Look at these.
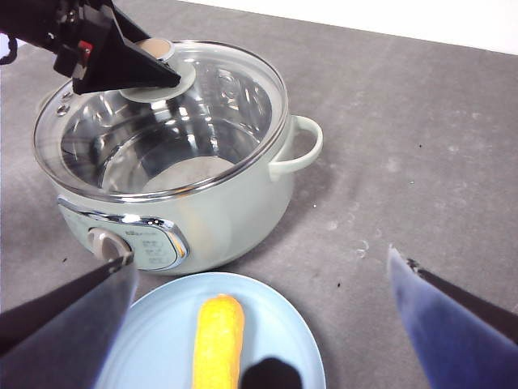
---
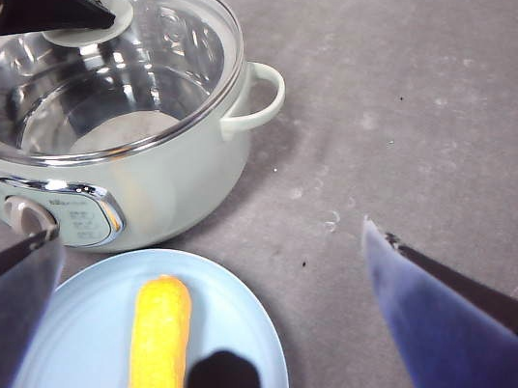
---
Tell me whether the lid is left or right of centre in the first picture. Left
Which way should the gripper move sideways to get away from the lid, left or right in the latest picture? Right
